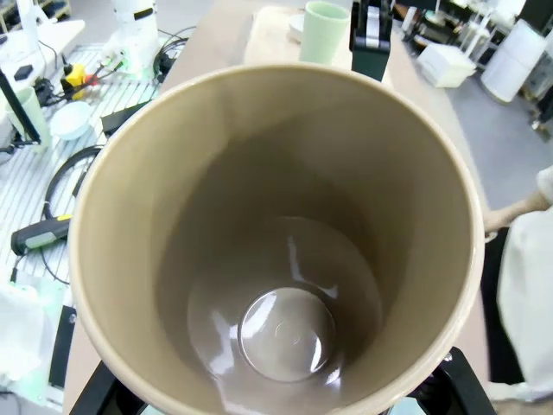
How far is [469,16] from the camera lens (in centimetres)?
206.3

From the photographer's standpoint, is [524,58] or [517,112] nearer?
[524,58]

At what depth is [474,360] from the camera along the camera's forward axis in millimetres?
365

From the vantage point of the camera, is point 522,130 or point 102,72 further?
point 522,130

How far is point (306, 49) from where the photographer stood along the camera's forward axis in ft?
1.789

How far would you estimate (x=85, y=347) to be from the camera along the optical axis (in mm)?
322

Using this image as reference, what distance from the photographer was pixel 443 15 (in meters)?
2.256

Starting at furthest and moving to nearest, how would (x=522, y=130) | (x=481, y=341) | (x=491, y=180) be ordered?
(x=522, y=130) > (x=491, y=180) > (x=481, y=341)

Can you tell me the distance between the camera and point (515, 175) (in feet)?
6.087

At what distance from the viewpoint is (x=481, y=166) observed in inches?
72.08

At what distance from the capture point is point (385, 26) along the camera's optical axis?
19.4 centimetres

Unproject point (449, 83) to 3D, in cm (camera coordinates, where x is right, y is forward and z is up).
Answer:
(141.4, 219.3, 110.0)

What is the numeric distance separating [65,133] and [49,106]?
0.173 metres

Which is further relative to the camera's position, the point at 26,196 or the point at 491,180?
the point at 491,180

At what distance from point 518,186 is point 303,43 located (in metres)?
2.113

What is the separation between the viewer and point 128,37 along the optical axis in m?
0.695

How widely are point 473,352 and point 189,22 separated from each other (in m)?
2.796

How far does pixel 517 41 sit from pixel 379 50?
9.312 feet

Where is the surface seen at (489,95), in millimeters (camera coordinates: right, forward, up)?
(2000, 2375, 1145)

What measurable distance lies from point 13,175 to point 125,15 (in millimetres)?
506

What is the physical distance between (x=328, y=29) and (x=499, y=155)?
213.9cm

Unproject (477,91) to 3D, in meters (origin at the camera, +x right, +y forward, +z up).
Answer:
(1.838, 2.360, 1.157)

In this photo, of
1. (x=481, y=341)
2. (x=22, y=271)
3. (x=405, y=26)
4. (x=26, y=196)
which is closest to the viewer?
(x=481, y=341)
